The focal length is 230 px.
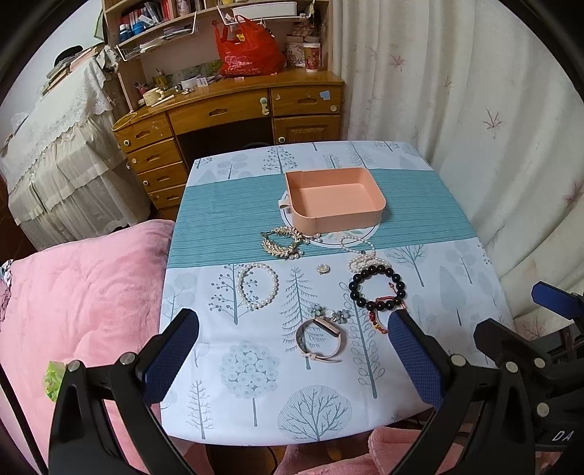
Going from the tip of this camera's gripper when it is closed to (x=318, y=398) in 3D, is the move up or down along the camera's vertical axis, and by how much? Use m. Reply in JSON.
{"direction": "down", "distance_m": 0.172}

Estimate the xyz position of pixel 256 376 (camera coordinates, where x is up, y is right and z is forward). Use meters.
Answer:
(-0.182, -0.049, 0.279)

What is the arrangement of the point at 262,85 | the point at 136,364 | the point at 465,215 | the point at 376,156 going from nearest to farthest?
1. the point at 136,364
2. the point at 465,215
3. the point at 376,156
4. the point at 262,85

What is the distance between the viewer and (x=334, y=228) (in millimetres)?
399

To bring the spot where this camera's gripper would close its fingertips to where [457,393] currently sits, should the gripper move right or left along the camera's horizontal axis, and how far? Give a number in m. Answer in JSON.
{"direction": "right", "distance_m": 0.055}

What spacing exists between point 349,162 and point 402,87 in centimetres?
38.0

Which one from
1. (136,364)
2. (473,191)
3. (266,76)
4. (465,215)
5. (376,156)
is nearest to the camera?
(136,364)

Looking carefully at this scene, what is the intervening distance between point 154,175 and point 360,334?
1307mm

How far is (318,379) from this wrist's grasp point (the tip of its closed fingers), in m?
0.210

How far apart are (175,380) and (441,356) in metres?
0.354

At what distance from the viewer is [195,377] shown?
10.85 inches

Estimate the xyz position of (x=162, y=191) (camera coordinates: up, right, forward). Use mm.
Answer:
(345, -784, 1189)

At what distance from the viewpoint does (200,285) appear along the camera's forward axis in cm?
36.2

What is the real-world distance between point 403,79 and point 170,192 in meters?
1.330

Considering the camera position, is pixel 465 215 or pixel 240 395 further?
pixel 465 215

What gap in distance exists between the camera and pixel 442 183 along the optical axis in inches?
19.11

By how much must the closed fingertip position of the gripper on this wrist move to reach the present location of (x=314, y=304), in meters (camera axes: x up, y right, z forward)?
(-0.052, 0.036, 0.205)

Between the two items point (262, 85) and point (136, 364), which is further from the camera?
point (262, 85)

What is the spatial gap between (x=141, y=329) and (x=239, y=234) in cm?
37.6

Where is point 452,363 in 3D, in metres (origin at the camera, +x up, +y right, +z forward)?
(-0.044, 0.061, 0.060)

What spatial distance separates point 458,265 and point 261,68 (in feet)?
3.809

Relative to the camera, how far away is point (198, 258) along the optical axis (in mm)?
393

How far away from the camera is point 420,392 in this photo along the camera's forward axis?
0.068 meters

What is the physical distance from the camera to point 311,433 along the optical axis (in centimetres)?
22.8

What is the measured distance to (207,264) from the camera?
15.15 inches

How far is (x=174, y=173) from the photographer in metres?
1.107

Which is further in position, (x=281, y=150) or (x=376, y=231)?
(x=281, y=150)
